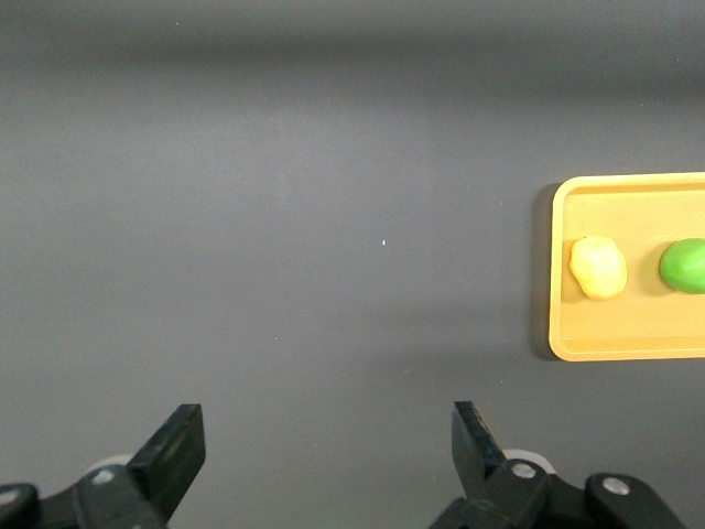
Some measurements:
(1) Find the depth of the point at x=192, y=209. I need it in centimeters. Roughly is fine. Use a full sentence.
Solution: From where the picture was taken, the point at x=192, y=209 is about 63 cm away.
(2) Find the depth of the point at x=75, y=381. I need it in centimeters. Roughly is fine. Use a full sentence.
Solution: From where the picture was taken, the point at x=75, y=381 is about 67 cm away.
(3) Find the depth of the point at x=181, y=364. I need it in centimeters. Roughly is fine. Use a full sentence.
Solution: From where the picture was taken, the point at x=181, y=364 is about 66 cm away.
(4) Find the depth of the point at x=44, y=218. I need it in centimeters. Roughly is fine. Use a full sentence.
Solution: From where the picture was taken, the point at x=44, y=218 is about 64 cm away.
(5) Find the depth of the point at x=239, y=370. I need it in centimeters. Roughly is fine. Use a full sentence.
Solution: From where the picture was taken, the point at x=239, y=370 is about 66 cm away.
